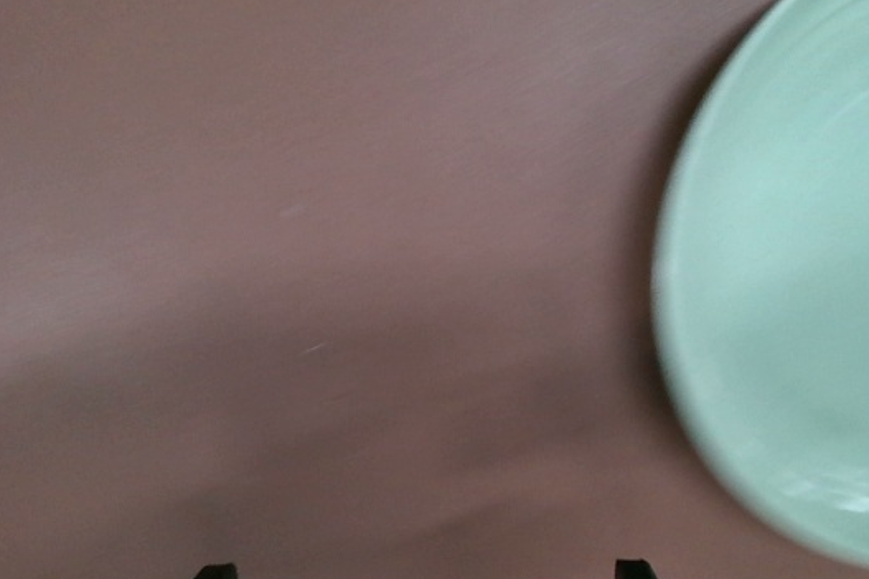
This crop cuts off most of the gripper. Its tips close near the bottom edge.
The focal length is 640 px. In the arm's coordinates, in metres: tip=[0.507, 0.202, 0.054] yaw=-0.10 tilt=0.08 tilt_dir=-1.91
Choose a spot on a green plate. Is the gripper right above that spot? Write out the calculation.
Green plate: pixel (830, 197)
Spot straight below the gripper: (439, 480)
Error right in the image ≈ 0.125 m
Error up in the image ≈ 0.095 m
Image right, in the arm's axes = (cos(yaw), sin(yaw)) = (cos(-0.10), sin(-0.10)) = (0.995, -0.100)
Image up, in the arm's axes = (-sin(yaw), cos(yaw)) = (0.100, 0.995)
Move = error right · image right + error up · image up = 0.125 · (0.995, -0.100) + 0.095 · (0.100, 0.995) = (0.134, 0.082) m
Goal = tip + move = (0.507, 0.202) + (0.134, 0.082) = (0.641, 0.284) m
Distance to move = √(0.134² + 0.082²) = 0.157 m
Lined up (within 0.02 m)? 0.157 ≥ 0.02, so no
